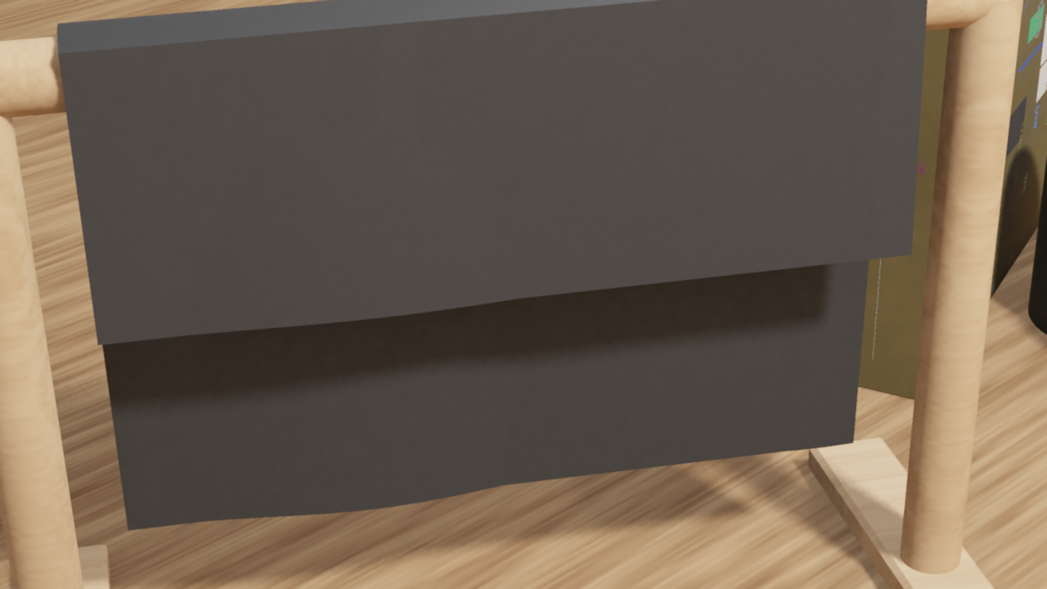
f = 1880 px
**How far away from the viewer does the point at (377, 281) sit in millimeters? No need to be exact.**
543

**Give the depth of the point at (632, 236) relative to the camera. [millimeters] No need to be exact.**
556

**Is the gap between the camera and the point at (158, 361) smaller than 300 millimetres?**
nope

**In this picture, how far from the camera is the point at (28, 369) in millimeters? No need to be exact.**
539

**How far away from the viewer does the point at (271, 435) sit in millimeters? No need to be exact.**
598

